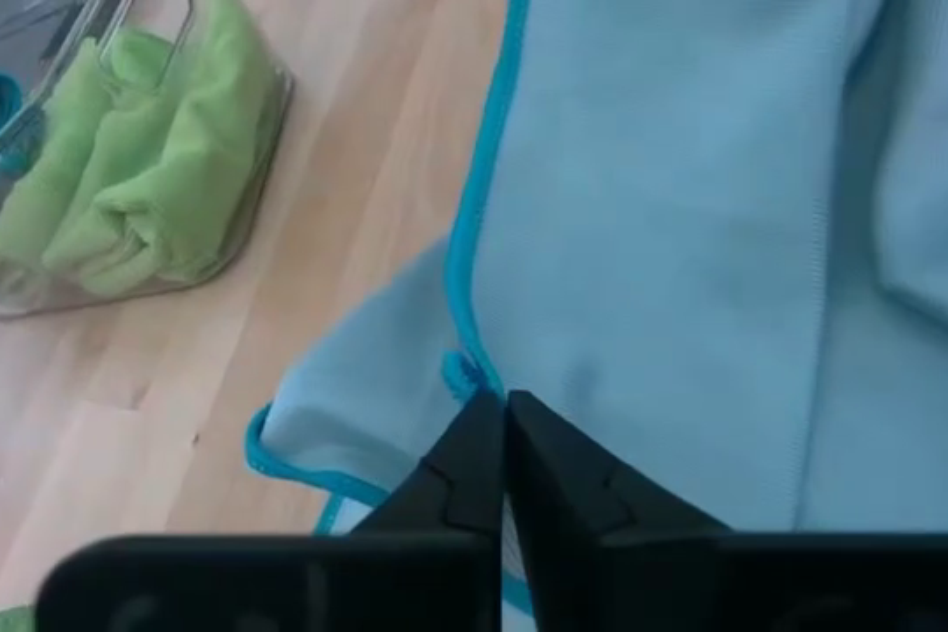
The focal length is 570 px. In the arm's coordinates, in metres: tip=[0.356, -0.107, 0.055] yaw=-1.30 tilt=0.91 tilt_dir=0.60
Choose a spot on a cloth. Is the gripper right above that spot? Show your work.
Cloth: at (715, 269)
Where the gripper would land: (577, 489)
Offset right in the image ≈ 0.048 m
Offset up in the image ≈ 0.050 m
Image right, in the arm's axes = (cos(yaw), sin(yaw)) = (cos(-1.30), sin(-1.30)) = (0.267, -0.964)
Image up, in the arm's axes = (-sin(yaw), cos(yaw)) = (0.964, 0.267)
Move = offset right × image right + offset up × image up = 0.048 × (0.267, -0.964) + 0.050 × (0.964, 0.267) = (0.061, -0.033) m
Target = tip + move = (0.356, -0.107) + (0.061, -0.033) = (0.417, -0.140) m
Length of the move = √(0.061² + (-0.033)²) = 0.069 m
Lined up (within 0.02 m)? 0.069 ≥ 0.02, so no
